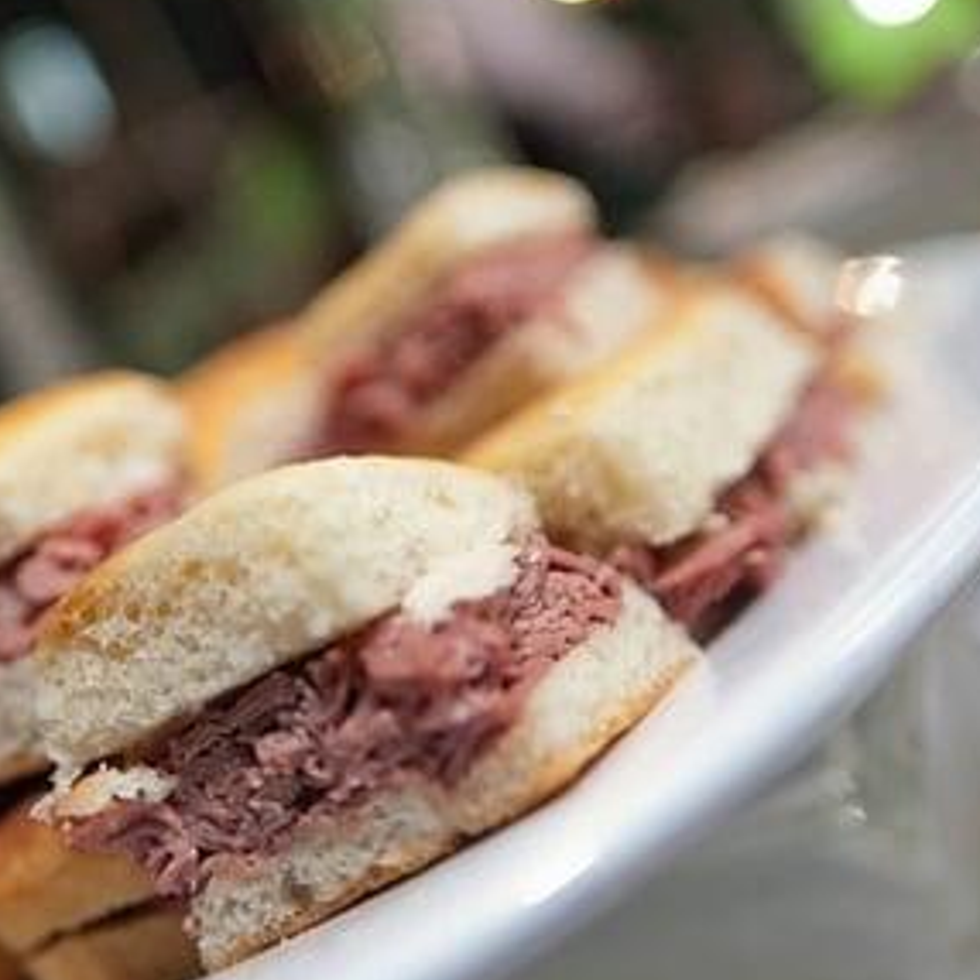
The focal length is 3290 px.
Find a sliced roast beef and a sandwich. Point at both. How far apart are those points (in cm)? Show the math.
Sliced roast beef: at (354, 721), depth ≈ 36.4 cm
Sandwich: at (330, 690), depth ≈ 36.8 cm
Offset in the image plane ≈ 0.4 cm
Depth offset = 36.8 - 36.4 = 0.4 cm
Total distance = sqrt(offset in the image plane^2 + depth offset^2) = sqrt(0.4^2 + 0.4^2) = 0.6 cm
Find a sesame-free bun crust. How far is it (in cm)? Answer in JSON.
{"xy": [457, 806], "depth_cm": 36.2}
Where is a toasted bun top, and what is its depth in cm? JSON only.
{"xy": [255, 587], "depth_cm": 36.5}
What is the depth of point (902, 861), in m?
0.421
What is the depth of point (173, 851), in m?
0.370
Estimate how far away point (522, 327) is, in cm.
50.9
